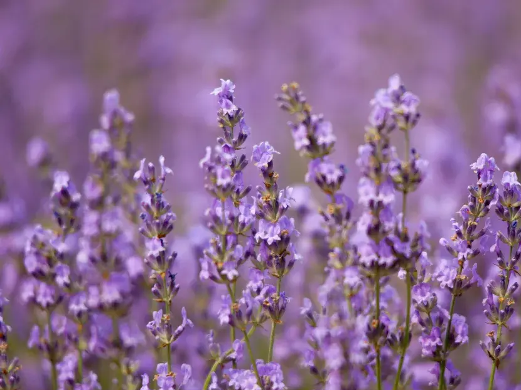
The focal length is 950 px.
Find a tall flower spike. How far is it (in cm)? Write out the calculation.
Location: (273, 234)
Opposite edges: (265, 142), (271, 360)
Span in pixels = √((271 − 265)² + (360 − 142)²) = 218 px
Real span ≈ 7.5 cm
Depth = focal length × real span ÷ span in pixels = 950 × 7.5 ÷ 218 = 32.7 cm
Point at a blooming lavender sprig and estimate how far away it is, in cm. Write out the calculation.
Location: (338, 203)
Opposite edges: (295, 83), (353, 314)
Span in pixels = √((353 − 295)² + (314 − 83)²) = 238 px
Real span ≈ 8.5 cm
Depth = focal length × real span ÷ span in pixels = 950 × 8.5 ÷ 238 = 33.9 cm
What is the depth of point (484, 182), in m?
0.319
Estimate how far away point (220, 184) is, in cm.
32.8
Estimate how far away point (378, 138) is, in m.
0.317
